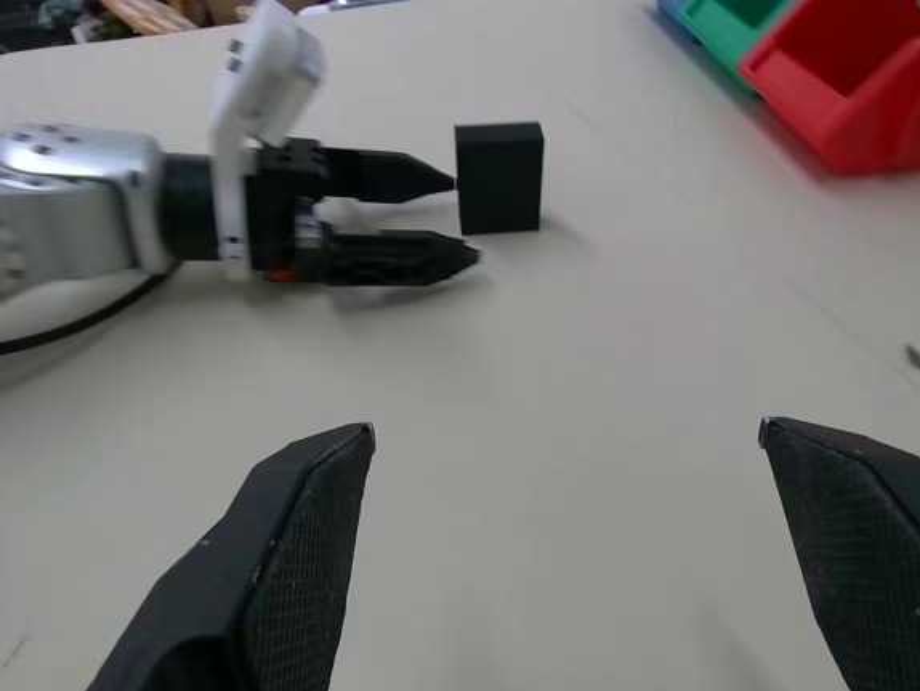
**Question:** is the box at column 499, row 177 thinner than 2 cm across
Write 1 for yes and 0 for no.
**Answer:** 0

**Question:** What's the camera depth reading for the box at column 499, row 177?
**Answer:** 32.5 cm.

